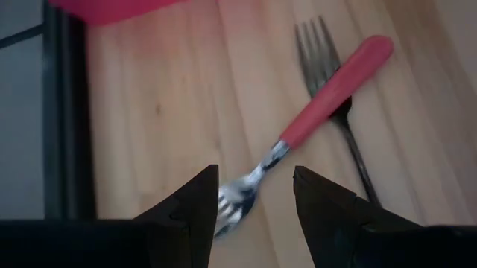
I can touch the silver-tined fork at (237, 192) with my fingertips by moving 0.012 m to the left, 0.038 m down and 0.046 m forward.
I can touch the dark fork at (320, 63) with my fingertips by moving 0.046 m to the right, 0.046 m up and 0.080 m forward.
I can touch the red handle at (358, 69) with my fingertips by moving 0.067 m to the right, 0.043 m up and 0.065 m forward.
